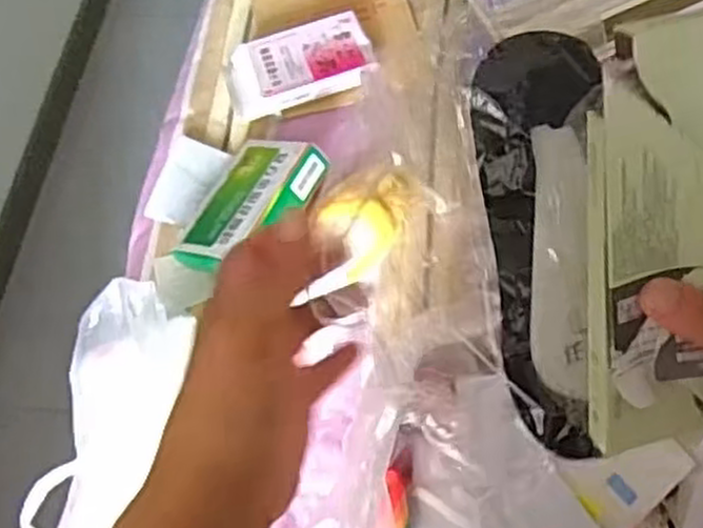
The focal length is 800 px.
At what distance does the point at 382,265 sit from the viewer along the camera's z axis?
848 millimetres

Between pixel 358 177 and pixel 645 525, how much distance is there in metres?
0.43

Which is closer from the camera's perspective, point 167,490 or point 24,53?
point 167,490

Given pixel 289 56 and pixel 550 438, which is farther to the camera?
pixel 289 56

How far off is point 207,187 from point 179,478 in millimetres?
628

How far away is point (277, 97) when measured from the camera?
3.060ft

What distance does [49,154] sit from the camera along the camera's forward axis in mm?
1642

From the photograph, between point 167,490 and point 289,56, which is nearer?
point 167,490

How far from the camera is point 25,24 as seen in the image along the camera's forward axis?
1.73m

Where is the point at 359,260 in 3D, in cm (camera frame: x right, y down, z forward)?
(1.1, -0.6, 82.9)

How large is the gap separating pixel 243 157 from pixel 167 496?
0.60 m

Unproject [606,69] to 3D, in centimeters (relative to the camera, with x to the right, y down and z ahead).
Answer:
(9.2, -7.0, 27.4)

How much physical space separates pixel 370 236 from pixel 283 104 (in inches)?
8.15

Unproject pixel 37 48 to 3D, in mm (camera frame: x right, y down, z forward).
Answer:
(-641, -455, 1754)

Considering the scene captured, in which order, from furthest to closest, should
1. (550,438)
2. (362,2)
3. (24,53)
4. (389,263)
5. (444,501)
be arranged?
(24,53)
(362,2)
(389,263)
(444,501)
(550,438)

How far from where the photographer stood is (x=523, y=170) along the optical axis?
1.113 ft

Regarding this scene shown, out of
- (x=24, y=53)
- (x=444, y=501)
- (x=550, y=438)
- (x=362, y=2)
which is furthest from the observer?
(x=24, y=53)

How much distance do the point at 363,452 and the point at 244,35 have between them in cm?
59.4

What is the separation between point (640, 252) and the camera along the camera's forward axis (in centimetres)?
31.6

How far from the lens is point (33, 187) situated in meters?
1.62

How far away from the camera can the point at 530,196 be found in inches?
13.62

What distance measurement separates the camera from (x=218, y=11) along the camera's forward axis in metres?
1.02

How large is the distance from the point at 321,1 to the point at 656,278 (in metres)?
0.79
